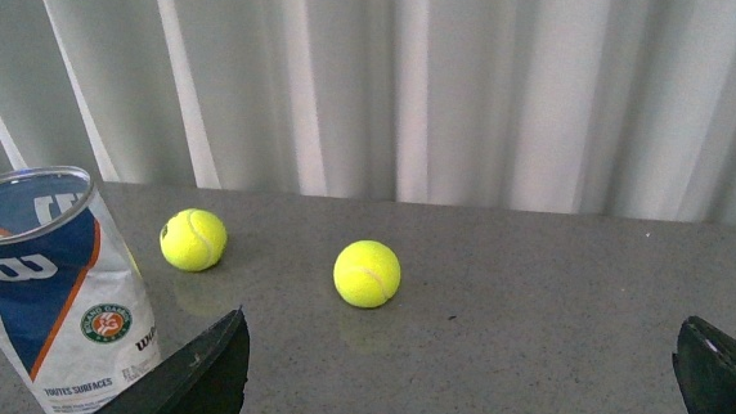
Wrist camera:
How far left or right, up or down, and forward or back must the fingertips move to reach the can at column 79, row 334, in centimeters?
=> 20.7 cm to the left / 14.4 cm down / 14.8 cm forward.
